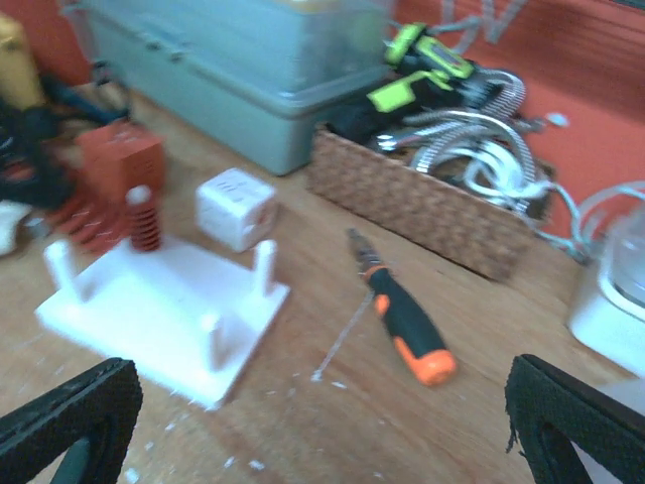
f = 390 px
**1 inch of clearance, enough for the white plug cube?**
no

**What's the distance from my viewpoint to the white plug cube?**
about 14.2 inches

